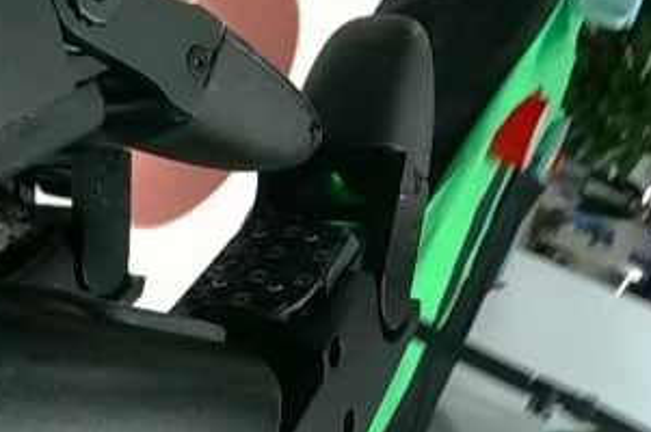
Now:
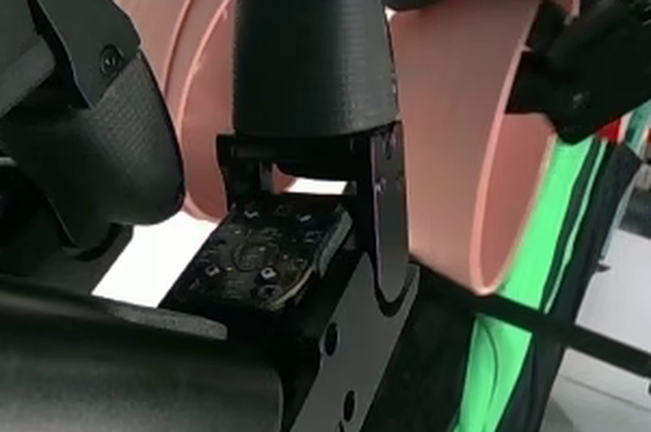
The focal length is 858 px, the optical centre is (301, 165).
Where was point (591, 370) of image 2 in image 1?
[479, 383]
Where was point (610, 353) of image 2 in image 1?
[495, 369]
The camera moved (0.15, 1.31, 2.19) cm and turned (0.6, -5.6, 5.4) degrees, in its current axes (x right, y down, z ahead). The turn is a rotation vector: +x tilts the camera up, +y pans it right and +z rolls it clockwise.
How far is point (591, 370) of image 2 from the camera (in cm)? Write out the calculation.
Same point in image 1: (479, 383)
Lens distortion: small
Corrected for the turn = (479, 383) rotated by (-0.6, 5.6, -5.4) degrees = (590, 376)
Shift in y = 376 - 370 = 6 px, too small to triangulate
Depth by eye: about 216.2 cm
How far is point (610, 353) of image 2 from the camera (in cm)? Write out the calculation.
Same point in image 1: (495, 369)
Lens distortion: small
Corrected for the turn = (495, 369) rotated by (-0.6, 5.6, -5.4) degrees = (606, 361)
Shift in y = 361 - 353 = 8 px, too small to triangulate
Depth by eye: about 84.7 cm
